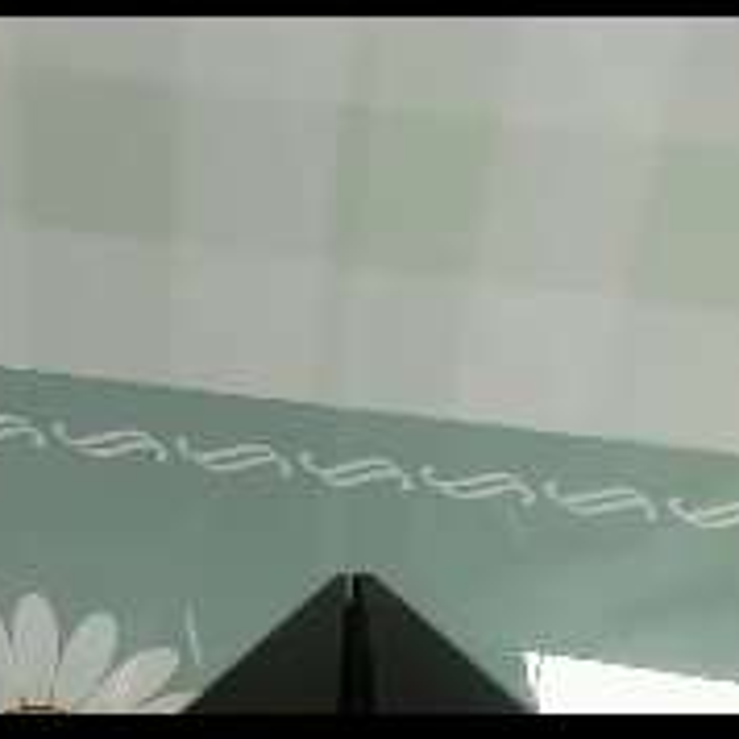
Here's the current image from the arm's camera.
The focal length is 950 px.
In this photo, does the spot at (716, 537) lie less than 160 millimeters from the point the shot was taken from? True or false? false
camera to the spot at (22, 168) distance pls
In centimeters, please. 25.8 centimeters
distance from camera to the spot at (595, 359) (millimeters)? 279 millimeters
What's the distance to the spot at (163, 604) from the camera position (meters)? 0.308 meters
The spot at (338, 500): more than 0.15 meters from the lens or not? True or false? true
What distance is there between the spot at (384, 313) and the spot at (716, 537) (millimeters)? 128 millimeters
